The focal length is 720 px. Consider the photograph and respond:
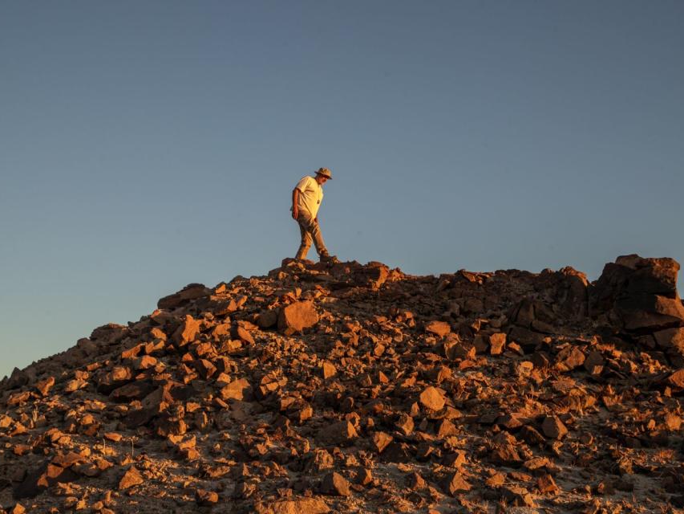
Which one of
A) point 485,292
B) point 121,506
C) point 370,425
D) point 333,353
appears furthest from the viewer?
point 485,292

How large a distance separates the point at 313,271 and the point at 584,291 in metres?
4.83

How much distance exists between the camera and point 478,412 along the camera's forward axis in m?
9.08

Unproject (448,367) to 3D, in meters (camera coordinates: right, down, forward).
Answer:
(1.51, 1.56, 10.22)

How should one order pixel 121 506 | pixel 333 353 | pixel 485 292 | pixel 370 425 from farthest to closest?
pixel 485 292 → pixel 333 353 → pixel 370 425 → pixel 121 506

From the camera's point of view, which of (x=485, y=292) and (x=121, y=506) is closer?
(x=121, y=506)

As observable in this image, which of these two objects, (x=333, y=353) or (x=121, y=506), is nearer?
(x=121, y=506)

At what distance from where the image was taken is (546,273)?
13206 mm

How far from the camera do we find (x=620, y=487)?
7617mm

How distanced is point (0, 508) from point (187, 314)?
16.5ft

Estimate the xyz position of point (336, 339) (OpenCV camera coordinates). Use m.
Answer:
(-0.08, 1.24, 10.88)

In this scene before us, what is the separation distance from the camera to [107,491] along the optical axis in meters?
7.49

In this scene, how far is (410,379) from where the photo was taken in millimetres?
9643

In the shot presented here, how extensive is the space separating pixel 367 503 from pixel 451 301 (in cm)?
582

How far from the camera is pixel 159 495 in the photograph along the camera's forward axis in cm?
738

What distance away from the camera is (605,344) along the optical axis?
11293 millimetres

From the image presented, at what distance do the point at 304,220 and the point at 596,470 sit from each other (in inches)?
301

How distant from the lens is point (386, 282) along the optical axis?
13127 millimetres

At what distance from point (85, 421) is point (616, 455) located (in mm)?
6330

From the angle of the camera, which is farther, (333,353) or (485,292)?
(485,292)

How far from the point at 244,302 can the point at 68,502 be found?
512 centimetres

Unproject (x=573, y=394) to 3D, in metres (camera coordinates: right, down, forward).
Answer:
(3.07, 1.83, 9.59)

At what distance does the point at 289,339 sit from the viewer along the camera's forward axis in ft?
36.0
